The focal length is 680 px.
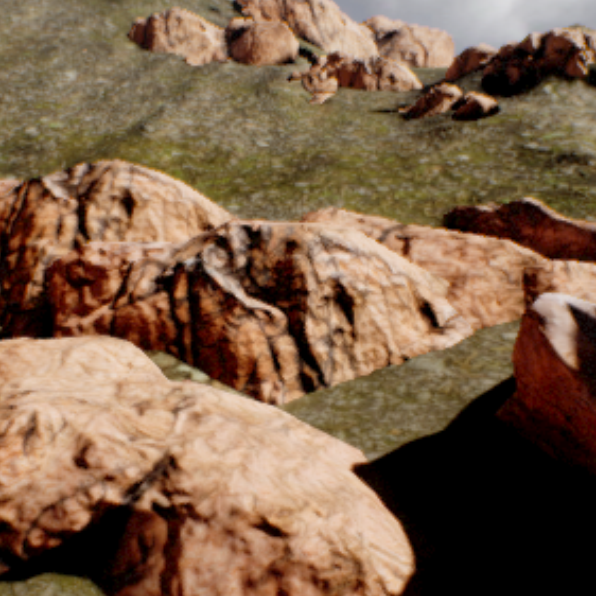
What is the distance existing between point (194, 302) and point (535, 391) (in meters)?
14.6

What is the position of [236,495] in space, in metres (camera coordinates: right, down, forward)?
(-1.72, 5.47, 18.21)

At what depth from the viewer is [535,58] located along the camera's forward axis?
74.2m

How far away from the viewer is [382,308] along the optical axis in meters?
30.8

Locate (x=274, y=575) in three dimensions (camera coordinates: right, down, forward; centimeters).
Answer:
(-61, 710, 1669)

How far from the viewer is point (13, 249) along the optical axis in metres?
38.9

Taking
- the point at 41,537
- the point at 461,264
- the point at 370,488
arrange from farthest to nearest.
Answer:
the point at 461,264, the point at 370,488, the point at 41,537

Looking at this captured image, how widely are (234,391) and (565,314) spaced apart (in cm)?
1331

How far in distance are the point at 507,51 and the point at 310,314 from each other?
5787cm

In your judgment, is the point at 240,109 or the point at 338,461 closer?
the point at 338,461

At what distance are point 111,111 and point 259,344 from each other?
191 feet

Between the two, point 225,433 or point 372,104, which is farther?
point 372,104

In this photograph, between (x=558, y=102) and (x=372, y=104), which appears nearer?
(x=558, y=102)

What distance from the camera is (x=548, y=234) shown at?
131 feet

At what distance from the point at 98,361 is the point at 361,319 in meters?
11.4

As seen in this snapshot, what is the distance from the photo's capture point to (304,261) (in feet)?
99.6

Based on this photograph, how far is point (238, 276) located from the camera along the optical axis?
30.9m

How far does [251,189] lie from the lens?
56750mm

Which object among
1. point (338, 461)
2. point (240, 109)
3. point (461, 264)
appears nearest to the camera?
point (338, 461)

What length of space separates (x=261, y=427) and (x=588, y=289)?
1975 centimetres

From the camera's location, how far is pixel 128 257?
32.8 metres

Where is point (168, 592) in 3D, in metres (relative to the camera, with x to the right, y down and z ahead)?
(-3.44, 7.82, 17.21)

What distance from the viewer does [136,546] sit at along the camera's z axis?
1825 cm
